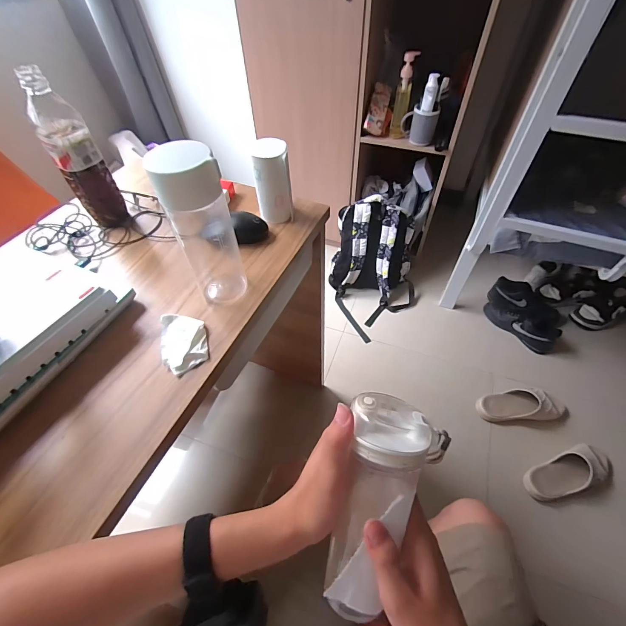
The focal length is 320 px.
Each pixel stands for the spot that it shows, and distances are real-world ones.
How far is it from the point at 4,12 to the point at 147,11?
0.427m

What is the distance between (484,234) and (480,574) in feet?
3.016

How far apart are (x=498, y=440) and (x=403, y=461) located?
1.047 meters

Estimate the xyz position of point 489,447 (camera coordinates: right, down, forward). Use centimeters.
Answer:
(59.9, 46.0, 106.7)

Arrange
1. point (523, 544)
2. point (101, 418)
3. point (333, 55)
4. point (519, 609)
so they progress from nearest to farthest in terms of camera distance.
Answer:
point (101, 418) → point (519, 609) → point (523, 544) → point (333, 55)

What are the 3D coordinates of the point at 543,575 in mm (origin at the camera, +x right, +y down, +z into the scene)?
(640, 732, 855)

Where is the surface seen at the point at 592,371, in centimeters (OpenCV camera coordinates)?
(111.3, 23.4, 126.2)

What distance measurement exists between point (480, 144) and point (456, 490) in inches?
64.19

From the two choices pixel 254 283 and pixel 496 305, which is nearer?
pixel 254 283

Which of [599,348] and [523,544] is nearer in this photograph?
[523,544]

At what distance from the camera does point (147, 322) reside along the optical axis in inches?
18.36

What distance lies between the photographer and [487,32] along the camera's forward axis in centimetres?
92.3

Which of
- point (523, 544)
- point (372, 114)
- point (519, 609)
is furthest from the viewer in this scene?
point (372, 114)

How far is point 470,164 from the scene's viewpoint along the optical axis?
1730 millimetres

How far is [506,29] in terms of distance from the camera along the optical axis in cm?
132.7

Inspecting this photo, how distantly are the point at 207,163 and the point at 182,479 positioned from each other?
115.3 centimetres

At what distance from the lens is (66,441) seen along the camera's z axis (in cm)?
36.0

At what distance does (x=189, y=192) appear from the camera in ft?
1.135

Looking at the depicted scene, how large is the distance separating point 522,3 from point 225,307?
1.679m

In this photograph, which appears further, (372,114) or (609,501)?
(372,114)

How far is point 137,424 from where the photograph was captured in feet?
1.208

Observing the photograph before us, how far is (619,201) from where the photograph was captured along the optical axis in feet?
3.590

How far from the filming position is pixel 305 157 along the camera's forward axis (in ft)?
4.362
